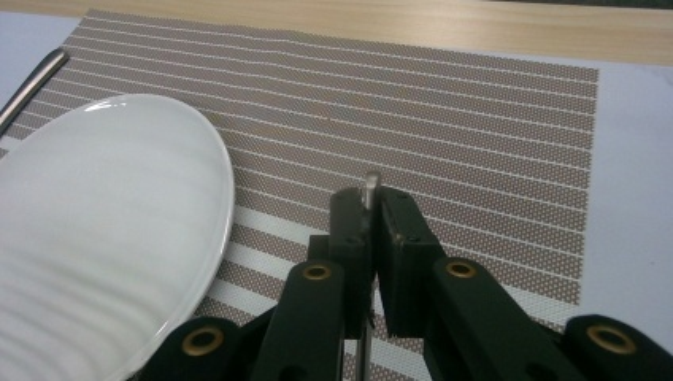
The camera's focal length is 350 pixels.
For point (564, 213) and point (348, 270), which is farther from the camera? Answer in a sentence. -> Point (564, 213) is further.
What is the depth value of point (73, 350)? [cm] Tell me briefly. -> Roughly 19.1 cm from the viewpoint.
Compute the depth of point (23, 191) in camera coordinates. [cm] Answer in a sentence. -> It's roughly 24.8 cm from the lens.
